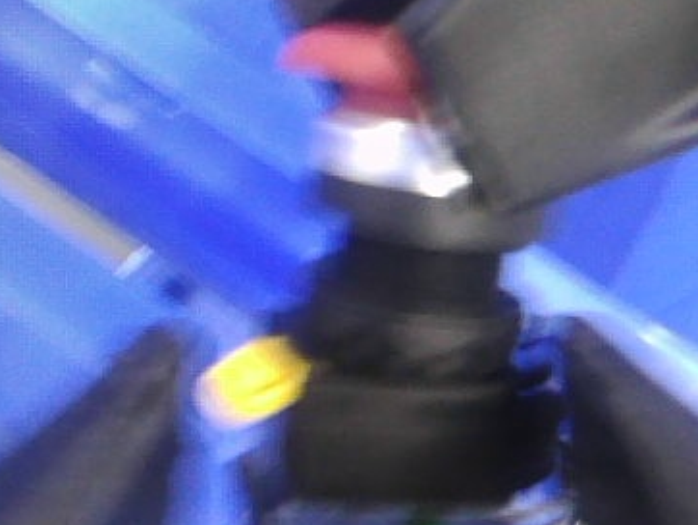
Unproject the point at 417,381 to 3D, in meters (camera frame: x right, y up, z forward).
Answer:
(0.008, -0.013, 0.110)

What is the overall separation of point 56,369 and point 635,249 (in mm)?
264

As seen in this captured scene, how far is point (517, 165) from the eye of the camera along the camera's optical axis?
10.5 cm

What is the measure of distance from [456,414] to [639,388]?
0.022 metres

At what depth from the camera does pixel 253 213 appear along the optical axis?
199 millimetres

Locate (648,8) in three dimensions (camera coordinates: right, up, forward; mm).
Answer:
(31, 26, 96)

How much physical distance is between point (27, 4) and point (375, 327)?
0.421 feet

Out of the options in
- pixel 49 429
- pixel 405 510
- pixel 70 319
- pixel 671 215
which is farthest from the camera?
pixel 671 215

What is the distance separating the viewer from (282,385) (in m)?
0.110

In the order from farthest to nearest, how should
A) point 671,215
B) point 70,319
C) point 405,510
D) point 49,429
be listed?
point 671,215 → point 70,319 → point 405,510 → point 49,429

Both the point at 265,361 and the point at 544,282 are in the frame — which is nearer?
the point at 265,361

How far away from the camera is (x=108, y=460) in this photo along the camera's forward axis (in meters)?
0.082

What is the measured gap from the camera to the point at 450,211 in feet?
0.357

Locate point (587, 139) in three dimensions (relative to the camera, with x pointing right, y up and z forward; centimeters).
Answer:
(2.6, 1.3, 10.4)

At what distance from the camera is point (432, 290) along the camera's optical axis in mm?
111

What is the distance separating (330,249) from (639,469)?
0.050 metres

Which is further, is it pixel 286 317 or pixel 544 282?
pixel 544 282

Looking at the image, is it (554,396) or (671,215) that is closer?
(554,396)

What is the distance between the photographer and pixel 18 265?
0.167 m

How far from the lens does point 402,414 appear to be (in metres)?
0.108

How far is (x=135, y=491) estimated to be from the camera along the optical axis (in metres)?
0.091

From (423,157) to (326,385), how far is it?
2.8 centimetres
